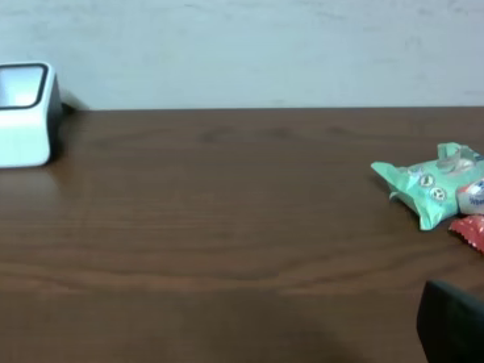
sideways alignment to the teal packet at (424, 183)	0.21 m right
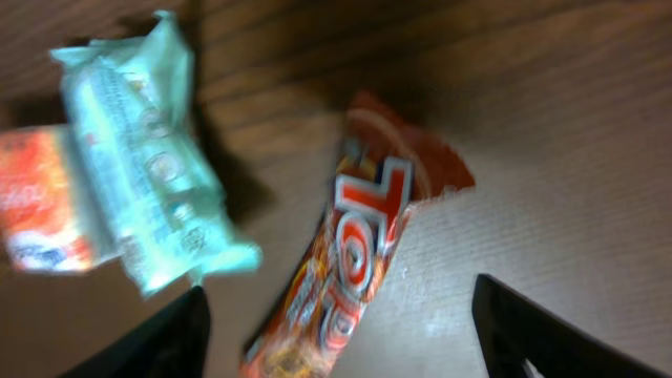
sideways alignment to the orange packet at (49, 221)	0.14 m left
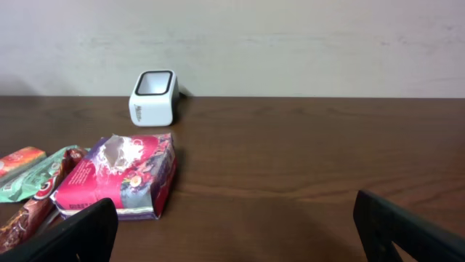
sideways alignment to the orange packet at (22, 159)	0.32 m left
